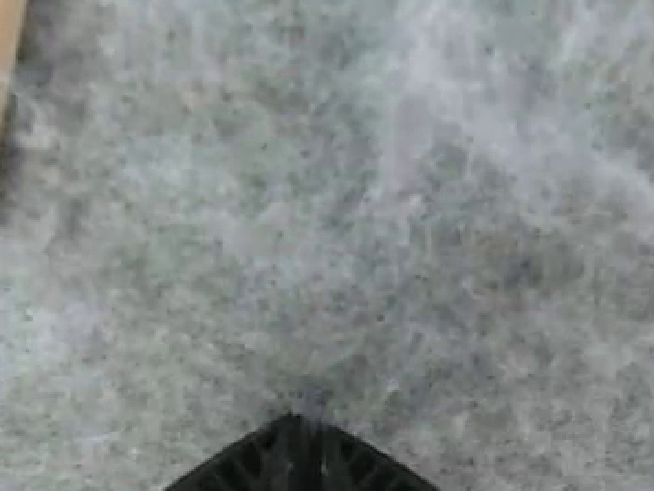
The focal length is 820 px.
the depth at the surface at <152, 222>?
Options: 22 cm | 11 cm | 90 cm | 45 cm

11 cm

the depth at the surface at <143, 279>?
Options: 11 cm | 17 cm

11 cm

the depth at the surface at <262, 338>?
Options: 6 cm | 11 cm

11 cm

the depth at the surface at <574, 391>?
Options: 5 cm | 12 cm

12 cm

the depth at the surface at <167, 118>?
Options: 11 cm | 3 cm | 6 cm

11 cm

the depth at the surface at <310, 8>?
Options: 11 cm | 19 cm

11 cm

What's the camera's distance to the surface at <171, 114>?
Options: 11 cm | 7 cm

11 cm

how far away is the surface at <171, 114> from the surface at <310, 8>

2 cm

